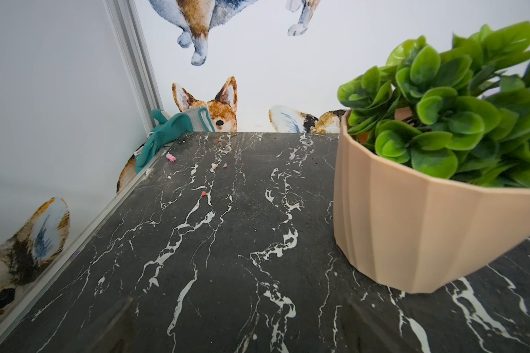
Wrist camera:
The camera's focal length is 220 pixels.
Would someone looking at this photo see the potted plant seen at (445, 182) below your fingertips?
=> No.
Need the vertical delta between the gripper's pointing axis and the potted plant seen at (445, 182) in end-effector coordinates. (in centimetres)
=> Up by 3.9 centimeters.
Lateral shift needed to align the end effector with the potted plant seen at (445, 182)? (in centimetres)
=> Right by 10.8 centimeters.
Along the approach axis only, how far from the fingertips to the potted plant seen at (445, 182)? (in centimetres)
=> 4.0 centimeters.
